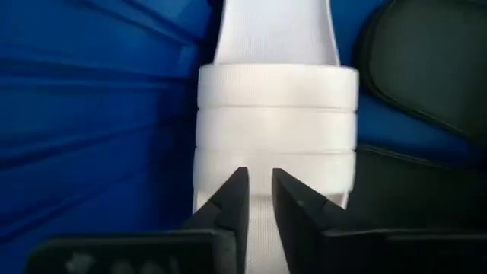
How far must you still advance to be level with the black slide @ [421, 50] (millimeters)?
Estimated 101mm.
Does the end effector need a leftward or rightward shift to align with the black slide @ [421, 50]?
Right for the black slide @ [421, 50].
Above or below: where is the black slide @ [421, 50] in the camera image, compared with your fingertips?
In the camera image, the black slide @ [421, 50] is above the fingertips.
